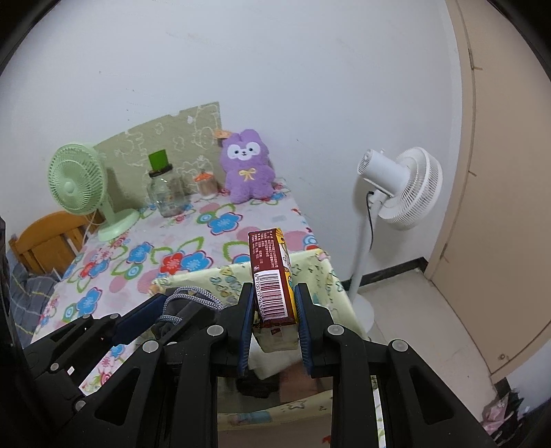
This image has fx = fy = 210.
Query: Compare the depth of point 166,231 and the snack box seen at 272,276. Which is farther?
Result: point 166,231
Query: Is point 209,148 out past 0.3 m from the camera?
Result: Yes
